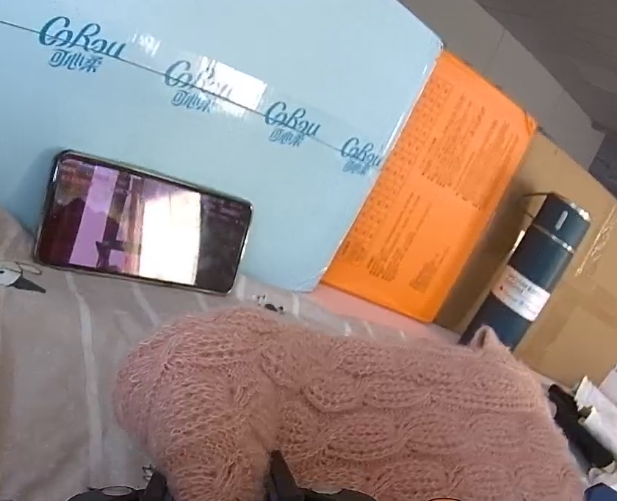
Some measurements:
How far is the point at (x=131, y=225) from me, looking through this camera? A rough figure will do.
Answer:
Close to 0.35m.
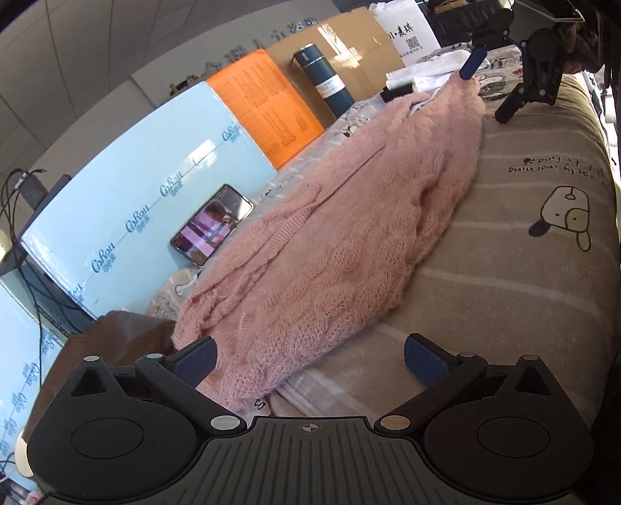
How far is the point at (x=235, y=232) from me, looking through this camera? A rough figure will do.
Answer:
Close to 0.48m.
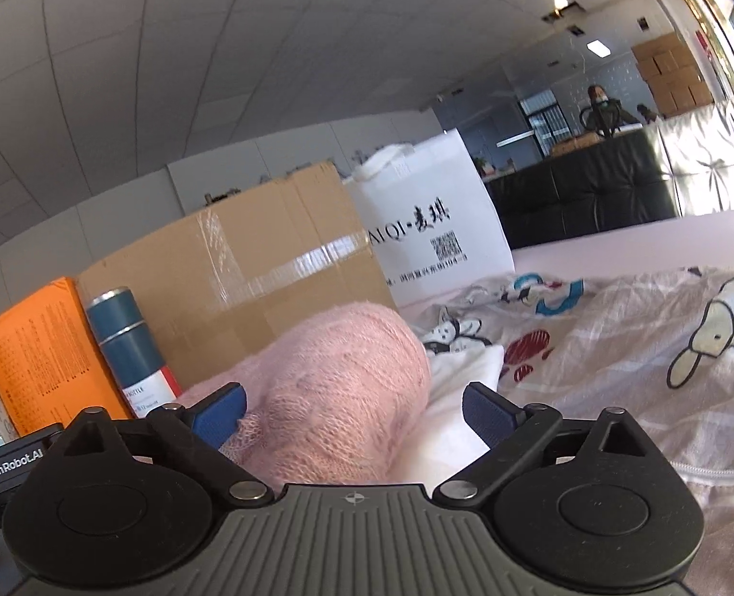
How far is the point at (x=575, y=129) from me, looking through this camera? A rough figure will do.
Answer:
Close to 4.55m.
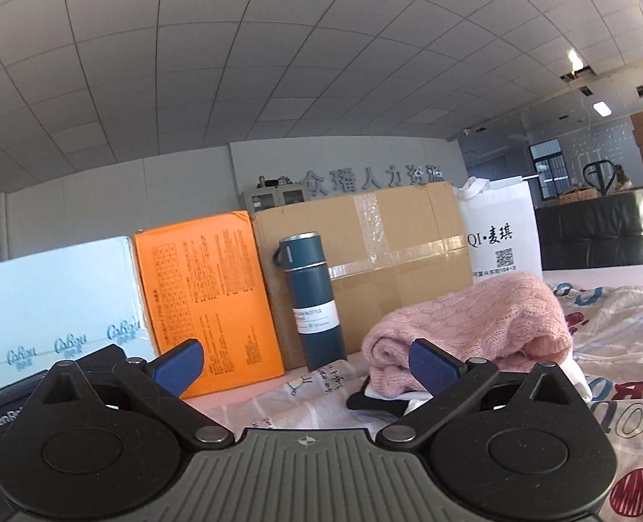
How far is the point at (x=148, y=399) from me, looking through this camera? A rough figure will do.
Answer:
Close to 0.07m.
